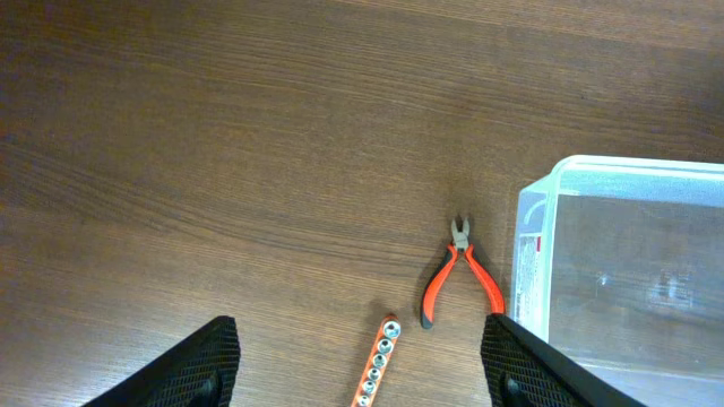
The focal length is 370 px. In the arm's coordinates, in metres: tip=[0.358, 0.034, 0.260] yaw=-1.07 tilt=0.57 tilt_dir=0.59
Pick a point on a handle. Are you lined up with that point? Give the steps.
Handle: pixel (441, 275)
Spot straight below the gripper: (377, 269)
Offset right in the picture ~ 0.061 m
Offset up in the picture ~ -0.004 m
Picture right, in the arm's axes = (cos(yaw), sin(yaw)) = (cos(-1.07), sin(-1.07)) = (0.480, -0.877)
Picture up, in the arm's axes = (-sin(yaw), cos(yaw)) = (0.877, 0.480)
Move = offset right * picture right + offset up * picture up = 0.061 * (0.480, -0.877) + (-0.004) * (0.877, 0.480) = (0.026, -0.055) m
Target = tip + move = (0.358, 0.034) + (0.026, -0.055) = (0.384, -0.021) m
Length of the move = sqrt(0.026**2 + (-0.055)**2) = 0.061 m
Lined up (within 0.02 m)? 0.061 >= 0.02, so no
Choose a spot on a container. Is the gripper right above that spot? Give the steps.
Container: pixel (617, 295)
Spot straight below the gripper: (377, 269)
Offset right in the picture ~ 0.231 m
Offset up in the picture ~ -0.022 m
Picture right, in the arm's axes = (cos(yaw), sin(yaw)) = (cos(-1.07), sin(-1.07)) = (0.480, -0.877)
Picture up, in the arm's axes = (-sin(yaw), cos(yaw)) = (0.877, 0.480)
Move = offset right * picture right + offset up * picture up = 0.231 * (0.480, -0.877) + (-0.022) * (0.877, 0.480) = (0.092, -0.213) m
Target = tip + move = (0.358, 0.034) + (0.092, -0.213) = (0.450, -0.179) m
Length of the move = sqrt(0.092**2 + (-0.213)**2) = 0.232 m
Lined up (within 0.02 m)? 0.232 >= 0.02, so no
